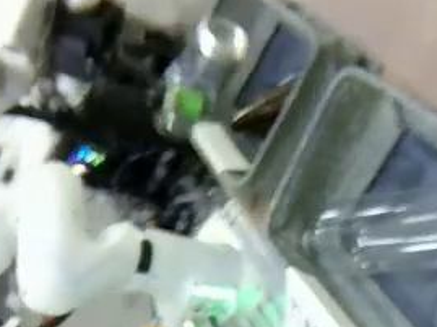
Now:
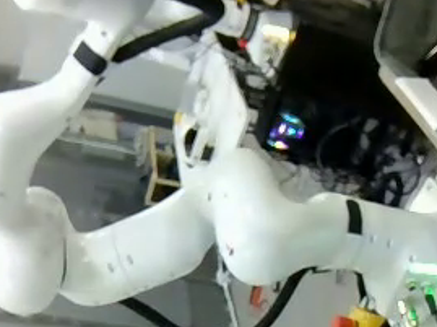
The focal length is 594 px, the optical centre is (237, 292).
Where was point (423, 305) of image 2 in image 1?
[207, 324]
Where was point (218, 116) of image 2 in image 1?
[21, 140]
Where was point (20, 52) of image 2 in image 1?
out of view
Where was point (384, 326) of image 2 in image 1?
out of view
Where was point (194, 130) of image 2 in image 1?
out of view
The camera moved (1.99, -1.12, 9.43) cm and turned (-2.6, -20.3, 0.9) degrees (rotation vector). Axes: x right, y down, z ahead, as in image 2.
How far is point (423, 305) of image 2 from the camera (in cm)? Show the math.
Match in image 1: (207, 324)
Lens distortion: too large to triangulate
Depth ≈ 94.4 cm
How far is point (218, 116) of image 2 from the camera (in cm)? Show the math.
Match in image 1: (21, 140)
Lens distortion: too large to triangulate
Depth ≈ 212.3 cm
